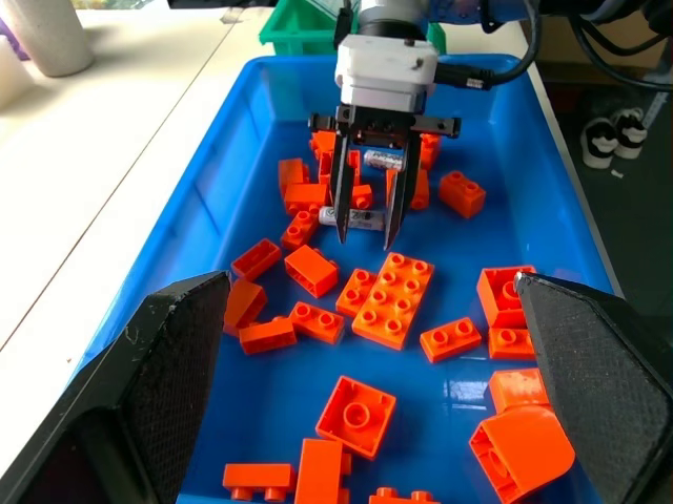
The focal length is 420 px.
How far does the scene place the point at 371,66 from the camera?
0.204m

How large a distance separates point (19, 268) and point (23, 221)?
0.054 metres

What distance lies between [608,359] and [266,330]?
18.1cm

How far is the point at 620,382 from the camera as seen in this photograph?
64mm

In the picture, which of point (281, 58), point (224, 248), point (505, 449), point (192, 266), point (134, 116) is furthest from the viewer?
point (134, 116)

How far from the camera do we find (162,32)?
56.6 centimetres

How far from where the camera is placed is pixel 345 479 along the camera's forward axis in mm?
186

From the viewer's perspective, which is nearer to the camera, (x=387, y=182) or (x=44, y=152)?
(x=387, y=182)

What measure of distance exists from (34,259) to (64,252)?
21 mm

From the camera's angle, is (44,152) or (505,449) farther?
(44,152)

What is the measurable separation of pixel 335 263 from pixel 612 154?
1.401 m

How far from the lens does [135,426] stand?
0.058 metres

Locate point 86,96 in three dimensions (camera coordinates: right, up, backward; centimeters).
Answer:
(-28.2, 18.1, -45.8)

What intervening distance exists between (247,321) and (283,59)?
0.234 m

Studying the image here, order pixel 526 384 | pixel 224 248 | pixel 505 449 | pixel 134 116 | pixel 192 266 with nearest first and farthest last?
pixel 505 449 → pixel 526 384 → pixel 192 266 → pixel 224 248 → pixel 134 116

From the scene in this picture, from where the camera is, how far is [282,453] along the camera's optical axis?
0.644 ft

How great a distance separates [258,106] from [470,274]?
225 millimetres

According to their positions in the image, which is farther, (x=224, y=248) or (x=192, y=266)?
(x=224, y=248)

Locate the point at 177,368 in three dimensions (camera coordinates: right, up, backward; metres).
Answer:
(-0.027, -0.019, -0.068)

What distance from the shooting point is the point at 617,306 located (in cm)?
7.1

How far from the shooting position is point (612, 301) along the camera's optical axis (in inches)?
2.86

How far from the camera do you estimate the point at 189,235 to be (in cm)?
24.4

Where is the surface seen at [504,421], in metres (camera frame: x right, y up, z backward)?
(0.070, -0.070, -0.174)
